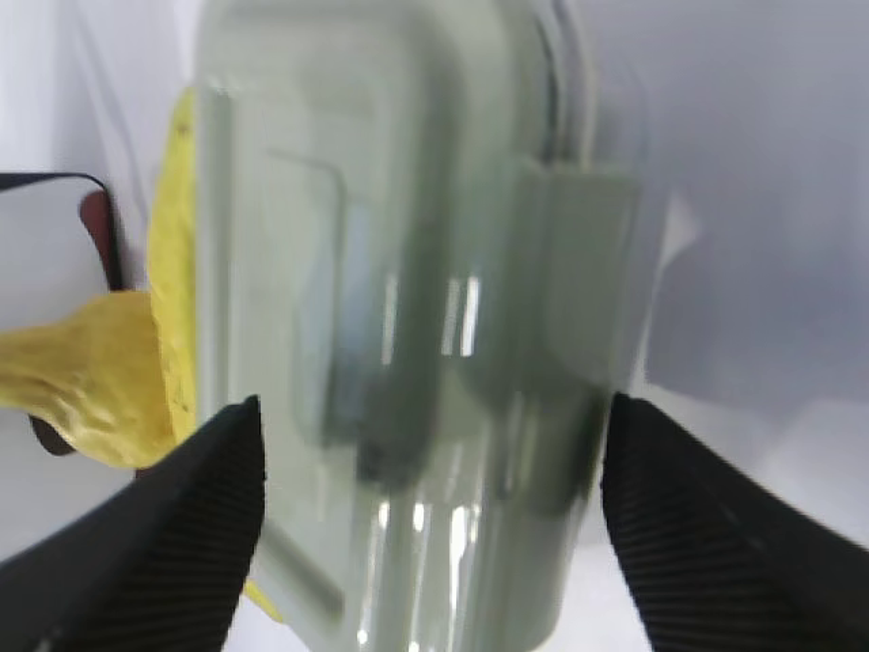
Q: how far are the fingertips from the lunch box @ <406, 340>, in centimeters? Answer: 2.6
